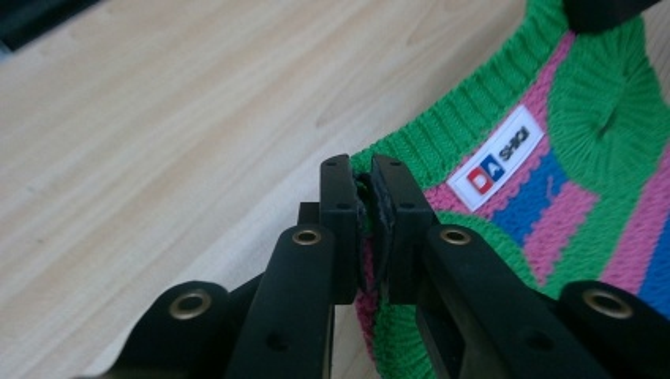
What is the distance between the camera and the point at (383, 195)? Approx. 9.2 cm.
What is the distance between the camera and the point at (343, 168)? Approx. 10.4 cm.
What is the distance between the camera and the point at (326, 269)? Approx. 6.6 cm.
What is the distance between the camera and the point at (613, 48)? Approx. 14.0 cm.
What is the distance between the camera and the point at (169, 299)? Approx. 6.2 cm.
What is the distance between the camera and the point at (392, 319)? Approx. 9.7 cm.
